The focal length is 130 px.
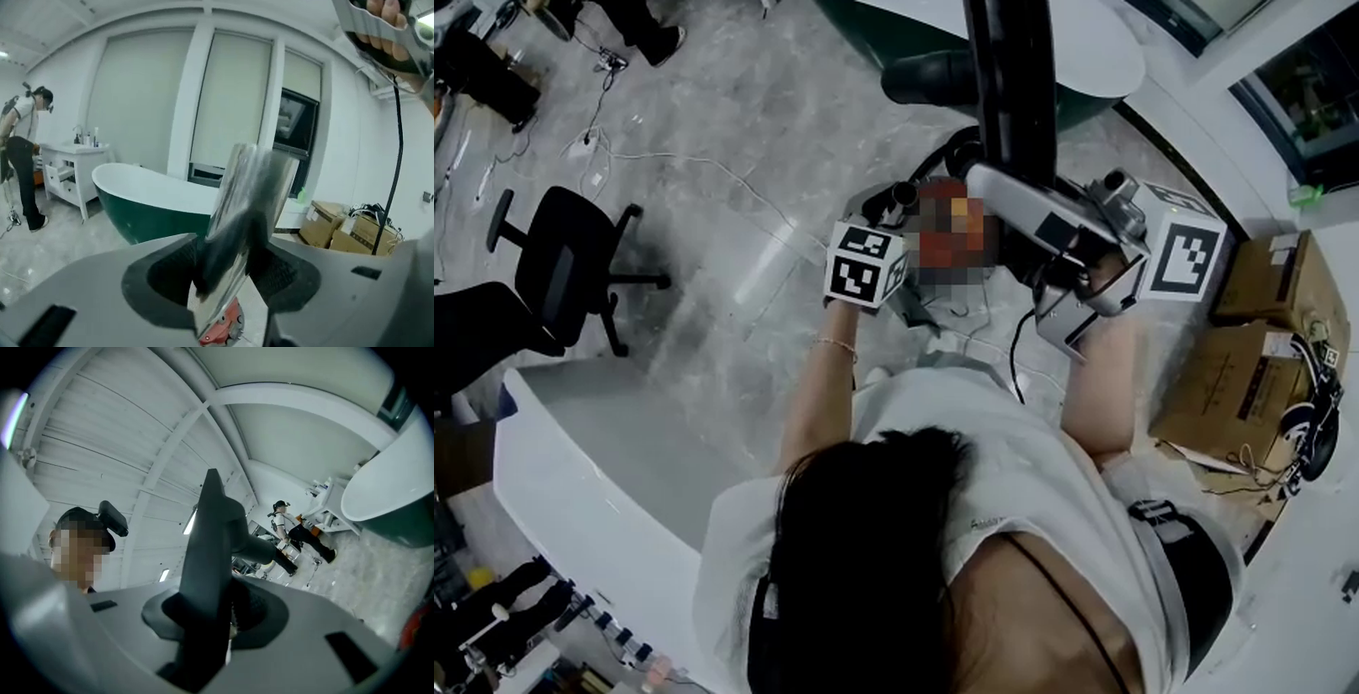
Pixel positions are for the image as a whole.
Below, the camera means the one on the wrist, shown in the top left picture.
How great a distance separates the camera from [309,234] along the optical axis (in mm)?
1248

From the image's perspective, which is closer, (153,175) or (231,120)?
(153,175)

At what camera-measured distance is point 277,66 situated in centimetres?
110.0

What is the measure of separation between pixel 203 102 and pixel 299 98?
1.29m

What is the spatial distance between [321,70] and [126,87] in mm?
2789

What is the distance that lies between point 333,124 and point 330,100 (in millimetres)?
337

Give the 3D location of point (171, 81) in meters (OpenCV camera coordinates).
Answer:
(-0.558, -1.126, 1.305)

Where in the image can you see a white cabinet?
[70, 173]

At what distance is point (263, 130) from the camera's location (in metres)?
1.35

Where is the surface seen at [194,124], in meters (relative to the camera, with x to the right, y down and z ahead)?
(-0.265, -0.586, 1.432)

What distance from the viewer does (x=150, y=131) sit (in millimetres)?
1431

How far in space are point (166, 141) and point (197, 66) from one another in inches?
36.90

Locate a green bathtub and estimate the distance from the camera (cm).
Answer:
(149, 211), 72.1 cm

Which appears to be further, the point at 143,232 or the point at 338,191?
the point at 338,191

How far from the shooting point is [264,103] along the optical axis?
1369 millimetres

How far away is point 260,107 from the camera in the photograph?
4.531 ft

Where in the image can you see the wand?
[241,203]

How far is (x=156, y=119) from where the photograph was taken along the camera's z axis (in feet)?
4.61

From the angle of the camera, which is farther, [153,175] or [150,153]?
[150,153]

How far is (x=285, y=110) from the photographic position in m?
1.44
